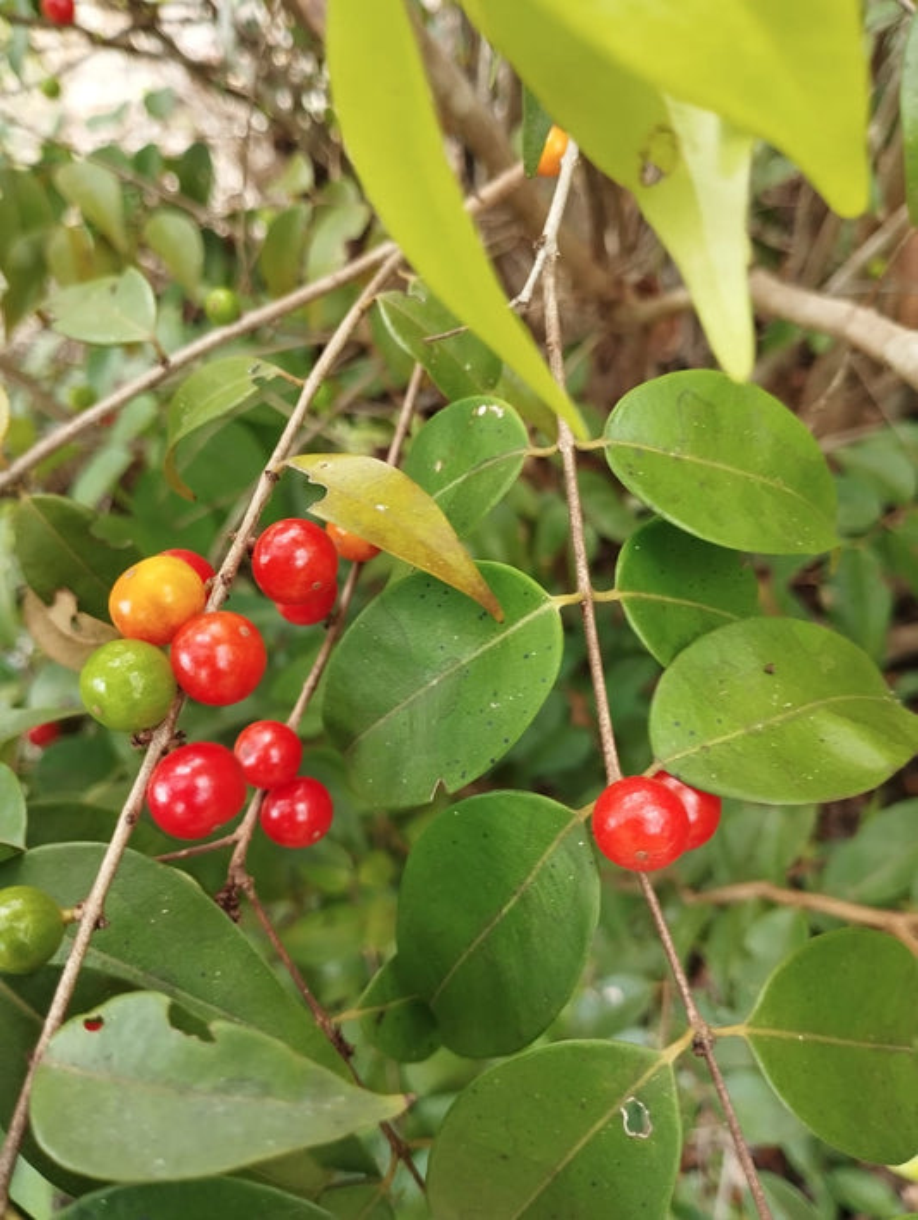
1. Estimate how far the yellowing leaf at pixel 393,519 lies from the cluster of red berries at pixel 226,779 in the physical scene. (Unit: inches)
1.3 inches.
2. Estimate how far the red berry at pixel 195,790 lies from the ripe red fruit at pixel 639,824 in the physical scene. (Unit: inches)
1.7 inches.
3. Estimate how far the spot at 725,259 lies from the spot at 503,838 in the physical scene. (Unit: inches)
2.6 inches.
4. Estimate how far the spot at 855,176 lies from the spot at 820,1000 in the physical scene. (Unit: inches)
3.3 inches.
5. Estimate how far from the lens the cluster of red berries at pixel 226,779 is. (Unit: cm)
12.6 centimetres.
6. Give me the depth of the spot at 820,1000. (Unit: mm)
126 millimetres.
